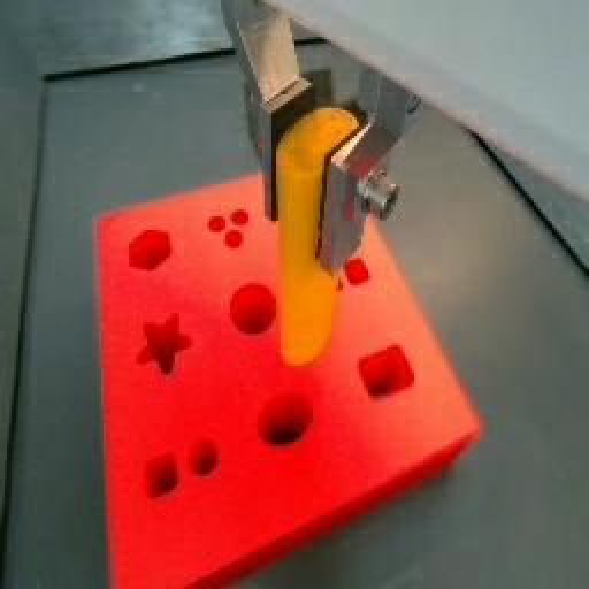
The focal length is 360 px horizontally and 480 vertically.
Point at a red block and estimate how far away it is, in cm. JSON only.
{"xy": [226, 456], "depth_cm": 21.8}
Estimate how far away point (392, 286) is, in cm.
28.7
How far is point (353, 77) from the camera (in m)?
0.54
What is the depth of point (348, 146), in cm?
11.0
